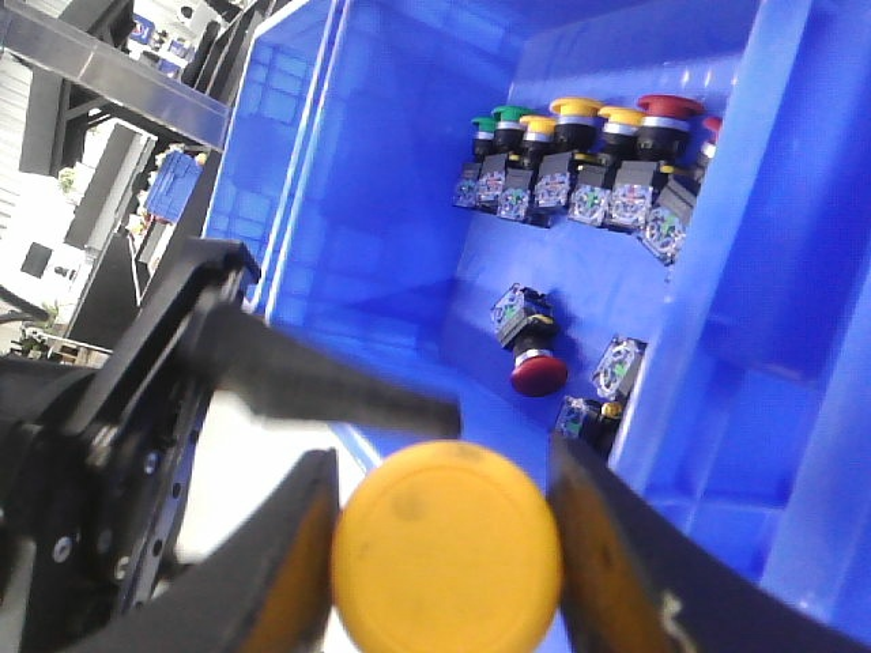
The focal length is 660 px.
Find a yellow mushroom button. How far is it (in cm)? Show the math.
Location: (449, 561)
Opposite edges: (334, 546), (558, 546)
Size in pixels = 558 - 334 = 224 px
Real size ≈ 3.3 cm
Distance = focal length × real size / size in pixels = 660 × 3.3 / 224 = 9.7 cm
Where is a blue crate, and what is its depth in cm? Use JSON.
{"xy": [742, 441], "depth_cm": 18.9}
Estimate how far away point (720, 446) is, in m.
0.19
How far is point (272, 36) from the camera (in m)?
0.85
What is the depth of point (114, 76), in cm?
91.3
